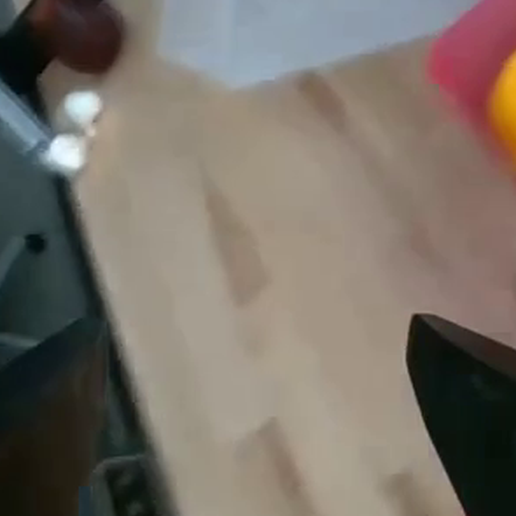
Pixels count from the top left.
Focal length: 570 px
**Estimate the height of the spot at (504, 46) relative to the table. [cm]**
3.8 cm

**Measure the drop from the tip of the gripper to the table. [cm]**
20.4 cm

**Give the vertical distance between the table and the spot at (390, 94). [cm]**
0.0 cm

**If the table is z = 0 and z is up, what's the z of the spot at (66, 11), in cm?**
6.0 cm

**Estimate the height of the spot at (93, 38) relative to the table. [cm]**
3.5 cm

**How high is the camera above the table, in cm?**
29.7 cm

